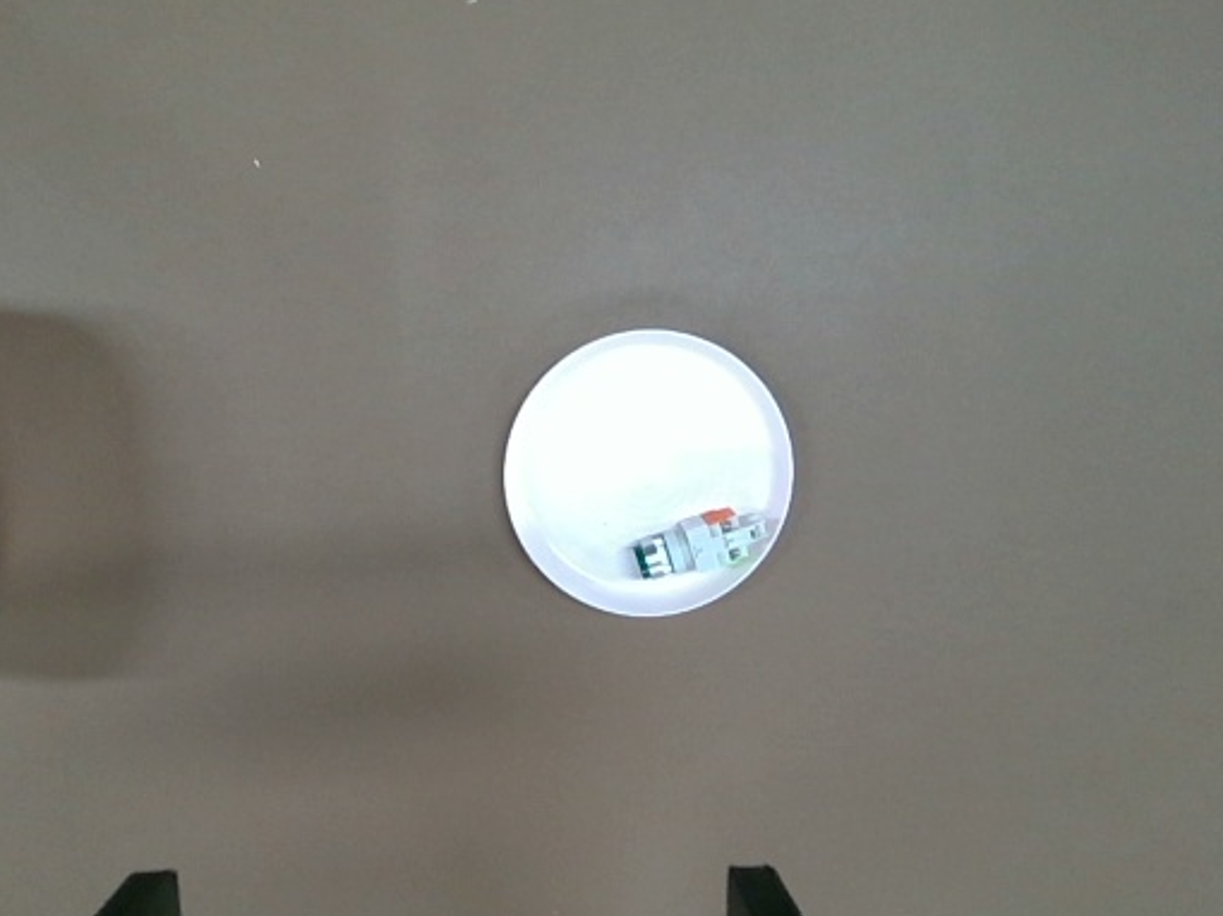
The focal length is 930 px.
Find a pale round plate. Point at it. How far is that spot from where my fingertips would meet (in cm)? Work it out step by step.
Where the fingertips would meet: at (455, 886), depth ≈ 16.4 cm
Pale round plate: at (646, 430), depth ≈ 59.7 cm
Ahead = object depth - fingertip depth = 59.7 - 16.4 = 43.3 cm
Right of the fingertips ≈ 9.4 cm
Down from the fingertips ≈ -13.5 cm
Total distance = √(ahead² + right² + down²) = √(43.3² + 9.4² + (-13.5)²) = 46.3 cm
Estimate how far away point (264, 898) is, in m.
0.678
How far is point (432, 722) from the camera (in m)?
0.647
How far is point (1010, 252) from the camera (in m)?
0.573
